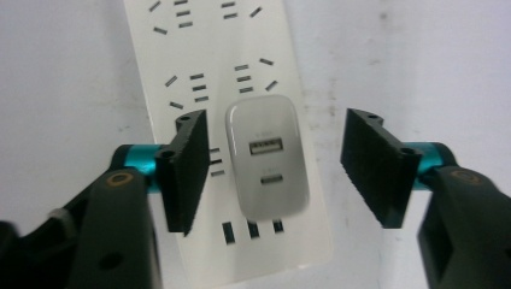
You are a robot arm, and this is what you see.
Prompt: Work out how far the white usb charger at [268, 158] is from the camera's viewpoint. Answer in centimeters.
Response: 13.9 centimeters.

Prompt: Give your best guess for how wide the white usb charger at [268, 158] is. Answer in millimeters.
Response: 38 millimeters.

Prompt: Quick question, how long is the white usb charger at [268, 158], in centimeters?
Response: 6.8 centimeters.

